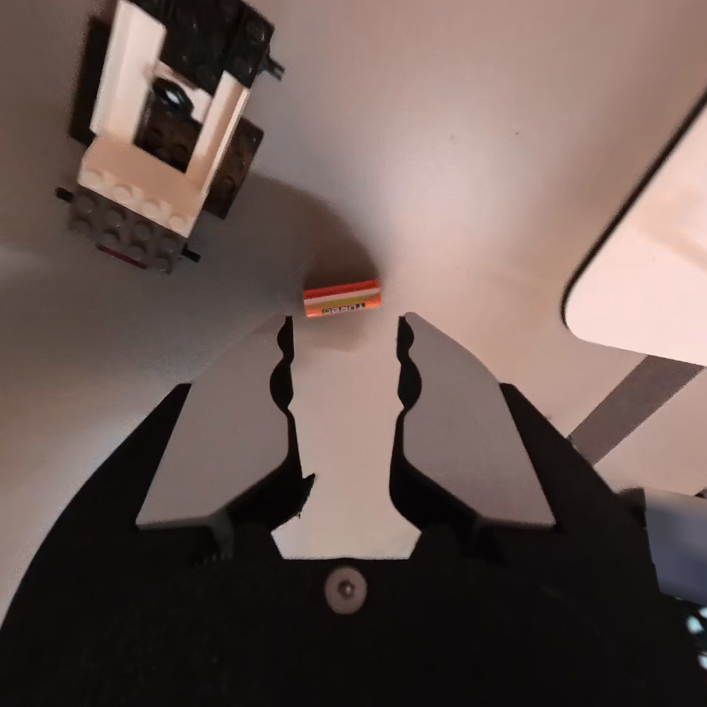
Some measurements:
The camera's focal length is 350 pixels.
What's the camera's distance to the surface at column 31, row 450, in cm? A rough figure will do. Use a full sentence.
From the lens, the surface at column 31, row 450 is about 19cm away.
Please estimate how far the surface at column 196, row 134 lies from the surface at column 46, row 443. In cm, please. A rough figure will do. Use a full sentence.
The surface at column 196, row 134 and the surface at column 46, row 443 sit about 18cm from each other.
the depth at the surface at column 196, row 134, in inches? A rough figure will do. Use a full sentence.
The z-distance from the camera to the surface at column 196, row 134 is 4in.
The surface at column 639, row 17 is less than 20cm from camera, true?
yep
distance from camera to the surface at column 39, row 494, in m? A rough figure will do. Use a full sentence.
From the lens, the surface at column 39, row 494 is about 0.21m away.
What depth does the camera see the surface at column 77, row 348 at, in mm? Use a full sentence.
The distance between the lens and the surface at column 77, row 348 is 152mm.
